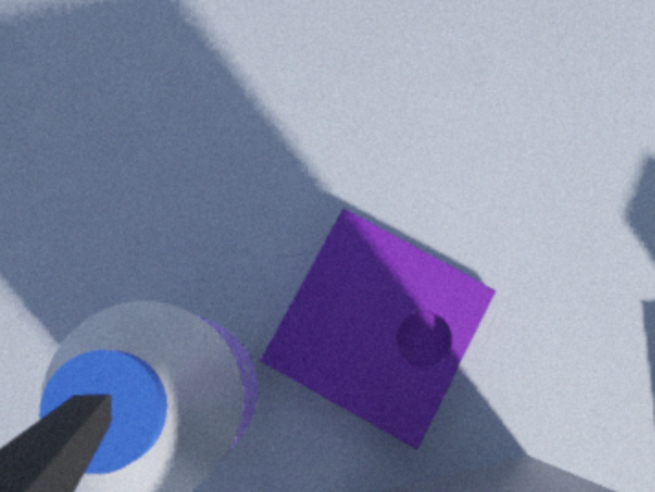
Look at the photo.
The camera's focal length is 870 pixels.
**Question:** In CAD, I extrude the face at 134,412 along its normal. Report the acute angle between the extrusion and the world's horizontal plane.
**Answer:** 90°

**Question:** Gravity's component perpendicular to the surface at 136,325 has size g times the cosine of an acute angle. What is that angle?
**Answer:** 64°

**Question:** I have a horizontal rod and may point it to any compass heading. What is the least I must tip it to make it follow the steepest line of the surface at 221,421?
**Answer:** 63°

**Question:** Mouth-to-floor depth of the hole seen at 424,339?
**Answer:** 1 centimeter

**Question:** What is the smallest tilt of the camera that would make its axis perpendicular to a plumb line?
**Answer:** 82°

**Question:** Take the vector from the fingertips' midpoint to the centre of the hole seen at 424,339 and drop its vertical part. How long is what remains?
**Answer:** 4 centimeters

